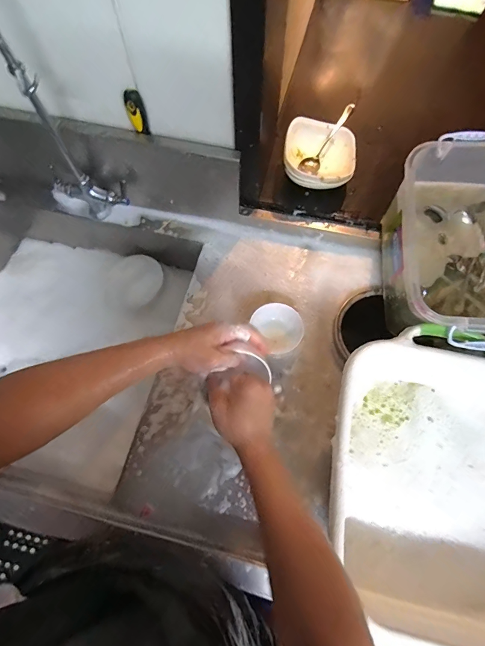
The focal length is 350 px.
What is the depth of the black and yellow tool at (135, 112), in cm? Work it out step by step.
Edges: (129, 89), (142, 134)
True size across the view ≈ 8.8 cm
Apparent size = √((142 − 129)² + (134 − 89)²) = 47 px
Depth = focal length × true size / apparent size = 350 × 8.8 / 47 = 65.5 cm
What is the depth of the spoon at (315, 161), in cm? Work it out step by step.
Edges: (350, 103), (308, 173)
True size across the view ≈ 18.1 cm
Apparent size = √((350 − 308)² + (173 − 103)²) = 82 px
Depth = focal length × true size / apparent size = 350 × 18.1 / 82 = 77.3 cm
